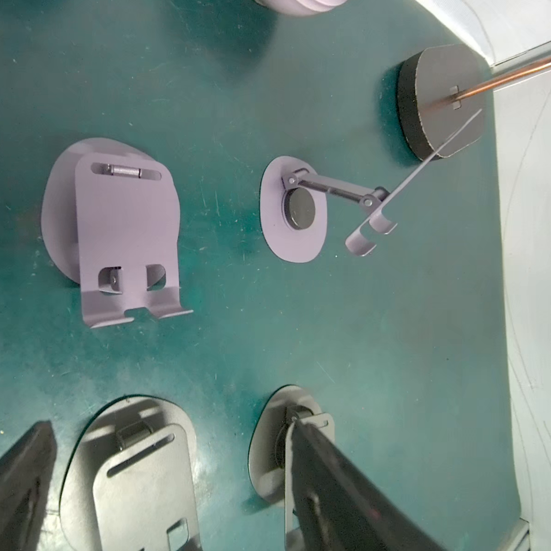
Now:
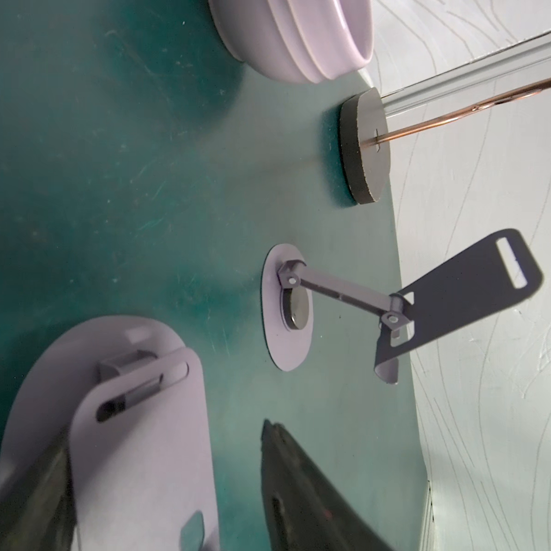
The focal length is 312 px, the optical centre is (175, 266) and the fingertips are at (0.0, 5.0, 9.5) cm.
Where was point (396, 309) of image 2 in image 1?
[373, 195]
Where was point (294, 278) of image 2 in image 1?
[294, 178]
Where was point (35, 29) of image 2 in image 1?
out of view
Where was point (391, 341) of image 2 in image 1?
[369, 222]
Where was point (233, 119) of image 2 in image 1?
[264, 62]
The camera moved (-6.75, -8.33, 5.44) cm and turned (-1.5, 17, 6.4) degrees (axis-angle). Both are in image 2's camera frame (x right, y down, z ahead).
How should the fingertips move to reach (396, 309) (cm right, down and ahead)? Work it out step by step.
Match in image 1: (373, 195)
Lens distortion: small
Corrected for the turn = (373, 195) rotated by (1.5, -17, -6.4) degrees = (254, 181)
Disparity in x = 254 − 396 = -142 px
Pixels from centre = 254 − 175 = 79 px
Depth = (focal length × move right − pixels from centre × move ahead) / disparity = (312 × (-6.75) − 79 × 5.44) / (-142) = (-2106 − 429.76) / (-142) = -2535.76 / (-142) = 17.9 cm
Right of the camera ≈ 12.7 cm
Down from the camera ≈ 2.3 cm
From the fingertips = (right, down, depth) − fingertips = (12.7, 2.3, 17.9) − (0.0, 5.0, 9.5) = (12.7, -2.7, 8.4) cm
Would closing now pinch that exact spot? no
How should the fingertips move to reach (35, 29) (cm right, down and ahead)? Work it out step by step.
Match in image 1: out of view, so can't triangulate
Depth by eye ≈ 10.0 cm
Right of the camera ≈ -4.5 cm
Down from the camera ≈ -7.1 cm
From the fingertips = (right, down, depth) − fingertips = (-4.5, -7.1, 10.0) − (0.0, 5.0, 9.5) = (-4.5, -12.1, 0.5) cm
Would closing now pinch that exact spot? no
